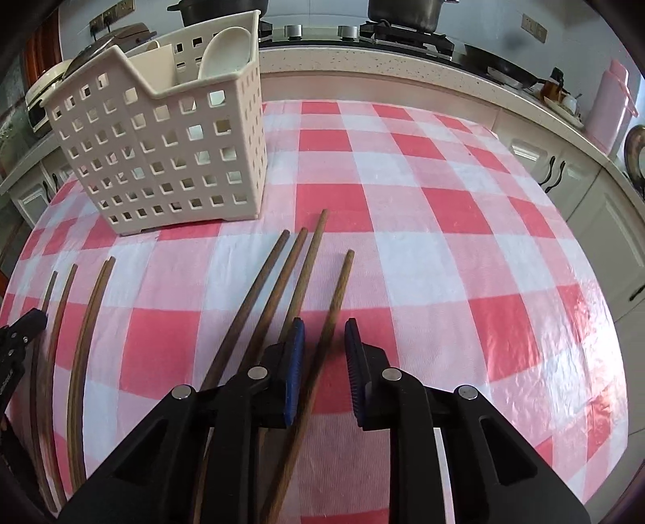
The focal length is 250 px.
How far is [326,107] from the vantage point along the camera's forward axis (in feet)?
1.06

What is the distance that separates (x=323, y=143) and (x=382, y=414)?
0.853ft

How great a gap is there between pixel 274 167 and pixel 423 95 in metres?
0.32

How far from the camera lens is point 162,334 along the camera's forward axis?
12.6 centimetres

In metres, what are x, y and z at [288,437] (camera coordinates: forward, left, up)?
(0.100, 0.018, -0.083)

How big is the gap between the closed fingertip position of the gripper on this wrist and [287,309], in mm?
27

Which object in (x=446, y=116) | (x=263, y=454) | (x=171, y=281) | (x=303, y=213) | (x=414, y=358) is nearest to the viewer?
(x=263, y=454)

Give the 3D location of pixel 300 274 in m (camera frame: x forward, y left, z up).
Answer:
(0.153, 0.014, -0.005)

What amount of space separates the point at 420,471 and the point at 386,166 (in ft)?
0.79

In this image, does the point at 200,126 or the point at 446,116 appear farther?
the point at 446,116

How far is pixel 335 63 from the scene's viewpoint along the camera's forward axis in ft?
0.92

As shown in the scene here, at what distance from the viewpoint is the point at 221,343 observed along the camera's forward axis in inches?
4.97

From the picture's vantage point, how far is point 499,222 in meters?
0.19

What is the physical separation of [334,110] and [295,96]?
0.268 ft

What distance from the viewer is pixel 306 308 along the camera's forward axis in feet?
0.46

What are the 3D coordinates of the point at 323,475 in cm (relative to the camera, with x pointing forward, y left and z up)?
(8.9, 0.0, -10.1)

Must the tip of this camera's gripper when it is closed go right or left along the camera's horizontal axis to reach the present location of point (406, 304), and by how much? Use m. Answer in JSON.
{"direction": "right", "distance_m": 0.048}

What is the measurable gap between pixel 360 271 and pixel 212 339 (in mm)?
99

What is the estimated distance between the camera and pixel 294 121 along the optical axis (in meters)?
0.29

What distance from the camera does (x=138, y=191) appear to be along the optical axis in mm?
136

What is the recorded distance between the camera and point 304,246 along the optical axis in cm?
16.6

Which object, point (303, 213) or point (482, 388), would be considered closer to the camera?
point (482, 388)

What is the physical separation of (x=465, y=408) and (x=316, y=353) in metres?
0.08

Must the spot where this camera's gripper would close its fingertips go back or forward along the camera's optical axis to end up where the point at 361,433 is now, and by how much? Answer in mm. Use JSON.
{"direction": "back", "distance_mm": 27}

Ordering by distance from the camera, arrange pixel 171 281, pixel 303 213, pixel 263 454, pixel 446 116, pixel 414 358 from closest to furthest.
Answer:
pixel 263 454 < pixel 414 358 < pixel 171 281 < pixel 303 213 < pixel 446 116

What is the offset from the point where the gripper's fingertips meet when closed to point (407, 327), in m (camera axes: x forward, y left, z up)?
(0.006, -0.047, 0.001)

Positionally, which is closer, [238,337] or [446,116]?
[238,337]
